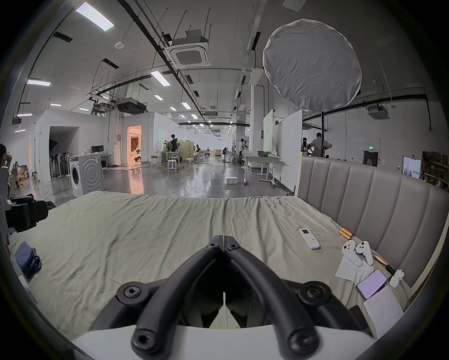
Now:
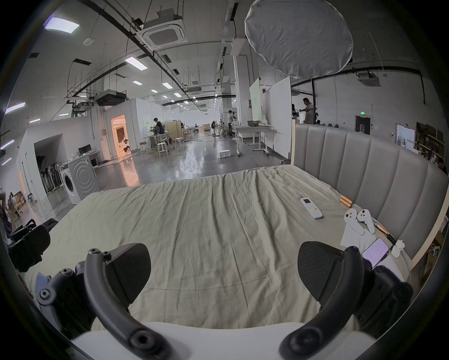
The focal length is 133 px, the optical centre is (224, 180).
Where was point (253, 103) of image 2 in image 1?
[265, 134]
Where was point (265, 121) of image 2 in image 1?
[275, 152]
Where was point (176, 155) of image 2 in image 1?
[184, 174]
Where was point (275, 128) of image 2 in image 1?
[284, 161]
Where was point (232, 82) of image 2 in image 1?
[247, 111]
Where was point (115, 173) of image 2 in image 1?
[122, 179]
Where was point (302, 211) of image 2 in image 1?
[299, 241]
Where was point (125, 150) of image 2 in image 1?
[136, 159]
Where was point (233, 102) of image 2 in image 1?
[246, 131]
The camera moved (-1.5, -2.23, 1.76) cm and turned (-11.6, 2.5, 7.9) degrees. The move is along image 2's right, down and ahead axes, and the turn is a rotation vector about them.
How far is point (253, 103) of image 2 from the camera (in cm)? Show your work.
Match in image 1: (265, 134)
Lens distortion: too large to triangulate
Depth by eye ~ 379.6 cm
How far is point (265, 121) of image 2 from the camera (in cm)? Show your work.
Match in image 1: (275, 152)
Lens distortion: too large to triangulate
Depth by eye ~ 331.6 cm
